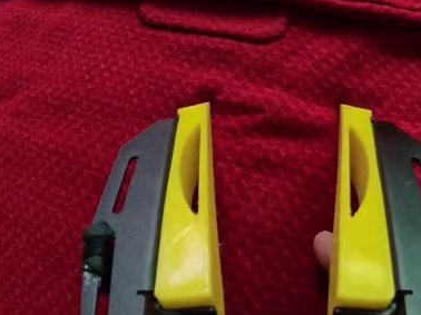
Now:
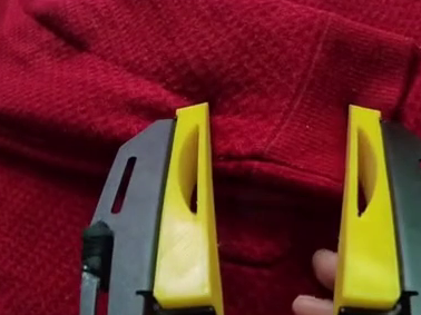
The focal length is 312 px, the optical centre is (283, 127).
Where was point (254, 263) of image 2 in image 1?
[255, 41]
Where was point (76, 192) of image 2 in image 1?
[112, 5]
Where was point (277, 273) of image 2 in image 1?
[273, 48]
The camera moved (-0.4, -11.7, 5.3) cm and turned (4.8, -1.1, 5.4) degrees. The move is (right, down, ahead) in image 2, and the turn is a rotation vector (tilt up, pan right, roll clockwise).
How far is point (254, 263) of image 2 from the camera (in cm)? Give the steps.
Same point in image 1: (255, 41)
Lens distortion: too large to triangulate
Estimated depth ≈ 16.7 cm
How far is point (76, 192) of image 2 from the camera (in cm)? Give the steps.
Same point in image 1: (112, 5)
Lens distortion: too large to triangulate
Estimated depth ≈ 19.3 cm
